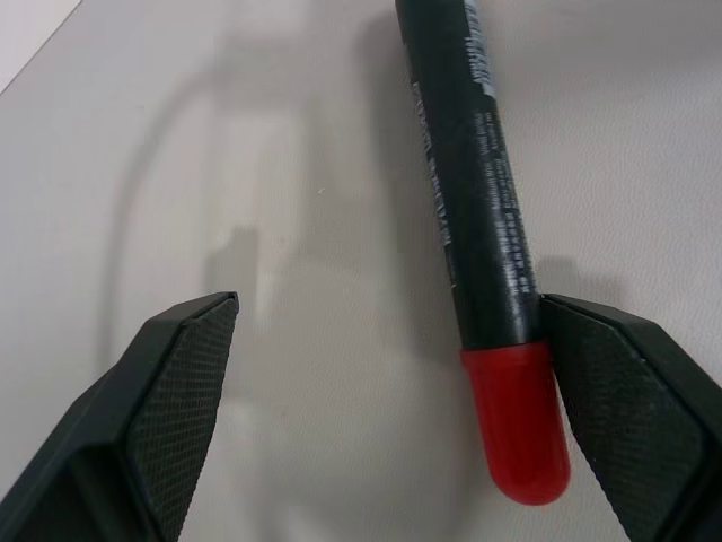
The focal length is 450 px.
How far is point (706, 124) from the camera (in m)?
0.099
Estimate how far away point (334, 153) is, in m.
0.124
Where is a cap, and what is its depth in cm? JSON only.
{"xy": [514, 425], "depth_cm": 9.0}
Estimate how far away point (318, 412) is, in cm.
11.5
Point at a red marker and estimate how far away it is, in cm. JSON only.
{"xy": [491, 226], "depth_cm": 9.5}
